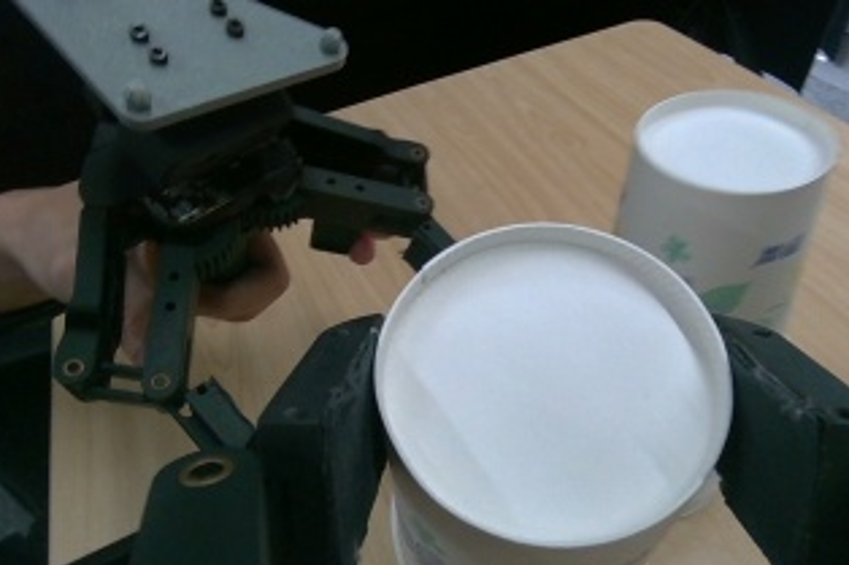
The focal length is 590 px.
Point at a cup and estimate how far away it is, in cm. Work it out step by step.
Location: (736, 152)
Endpoints: (629, 169), (813, 225)
Apparent span = sqrt((813 - 629)^2 + (225 - 169)^2) = 192 px
True span ≈ 5.3 cm
Depth = focal length * true span / apparent span = 590 * 5.3 / 192 = 16.3 cm
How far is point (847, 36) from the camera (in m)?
1.634
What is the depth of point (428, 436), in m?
0.081
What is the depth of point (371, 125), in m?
0.527
